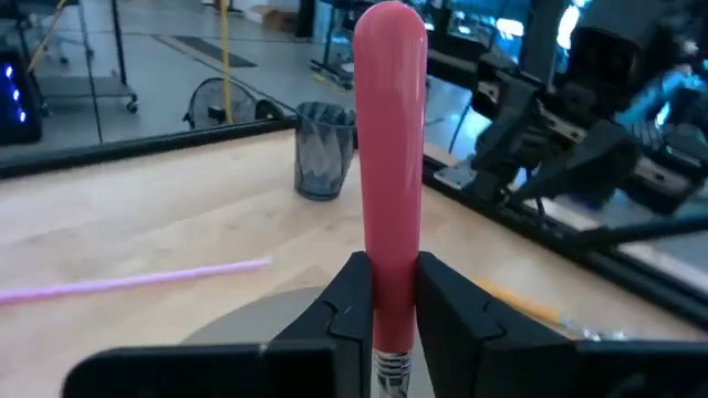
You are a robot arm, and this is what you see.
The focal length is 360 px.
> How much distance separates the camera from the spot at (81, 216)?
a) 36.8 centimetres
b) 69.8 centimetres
a) 36.8 centimetres
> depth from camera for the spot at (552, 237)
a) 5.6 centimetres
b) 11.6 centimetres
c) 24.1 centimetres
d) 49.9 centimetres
d) 49.9 centimetres
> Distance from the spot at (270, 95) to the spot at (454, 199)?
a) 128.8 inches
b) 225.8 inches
a) 128.8 inches
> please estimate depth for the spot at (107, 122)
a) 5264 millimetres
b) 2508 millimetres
b) 2508 millimetres
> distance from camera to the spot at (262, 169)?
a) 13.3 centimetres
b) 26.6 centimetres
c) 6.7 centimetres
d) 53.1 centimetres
d) 53.1 centimetres
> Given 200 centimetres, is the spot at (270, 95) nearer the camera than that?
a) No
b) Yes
a) No
